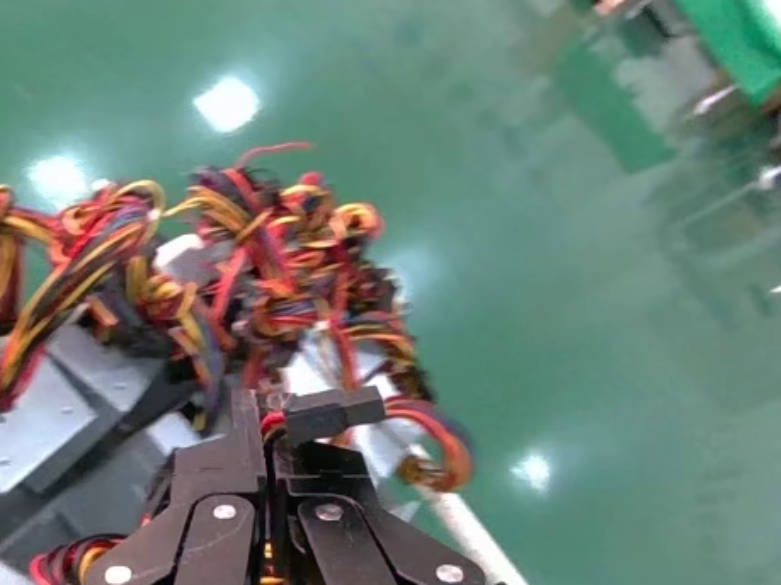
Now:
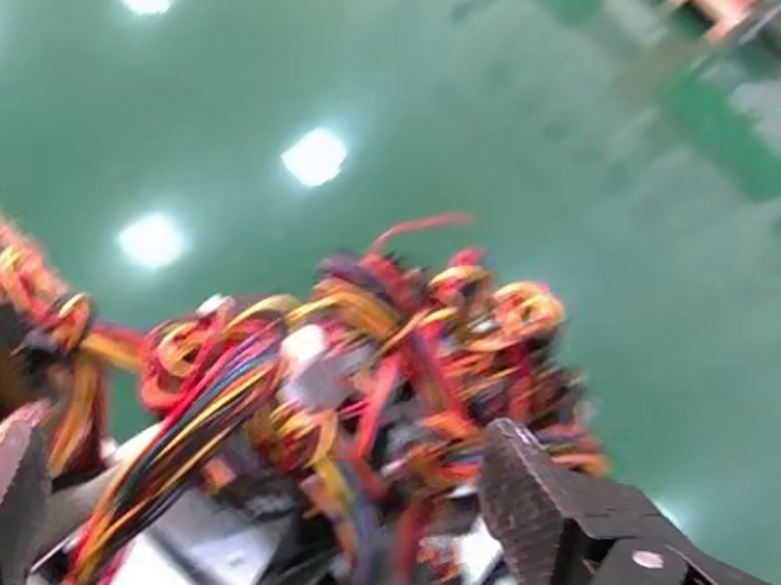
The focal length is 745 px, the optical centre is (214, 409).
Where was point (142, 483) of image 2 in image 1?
[47, 307]
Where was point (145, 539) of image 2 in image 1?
[51, 366]
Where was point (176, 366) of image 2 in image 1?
[75, 233]
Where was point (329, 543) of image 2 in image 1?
[191, 380]
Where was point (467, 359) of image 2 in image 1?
[305, 255]
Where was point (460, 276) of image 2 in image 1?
[304, 191]
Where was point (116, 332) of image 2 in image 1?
[32, 214]
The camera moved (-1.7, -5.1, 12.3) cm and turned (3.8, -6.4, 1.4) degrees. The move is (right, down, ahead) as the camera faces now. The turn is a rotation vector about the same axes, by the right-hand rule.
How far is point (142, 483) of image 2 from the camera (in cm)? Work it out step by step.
In image 1: (47, 307)
Lens distortion: small
Without the rotation = (47, 307) rotated by (-3.8, 6.4, -1.4) degrees = (132, 361)
Disparity in y = 361 - 483 = -122 px
Pixels from centre = 361 - 409 = -48 px
Depth = (focal length · move down - pixels from centre · move ahead) / disparity = (745 · (-5.1) - (-48) · 12.3) / (-122) = (-3799.5 - (-590.4)) / (-122) = -3209.1 / (-122) = 26.3 cm
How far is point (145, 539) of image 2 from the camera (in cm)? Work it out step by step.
In image 1: (51, 366)
Lens distortion: small
Without the rotation = (51, 366) rotated by (-3.8, 6.4, -1.4) degrees = (136, 419)
Disparity in y = 419 - 539 = -120 px
Pixels from centre = 419 - 409 = 10 px
Depth = (focal length · move down - pixels from centre · move ahead) / disparity = (745 · (-5.1) - 10 · 12.3) / (-120) = (-3799.5 - 123) / (-120) = -3922.5 / (-120) = 32.7 cm
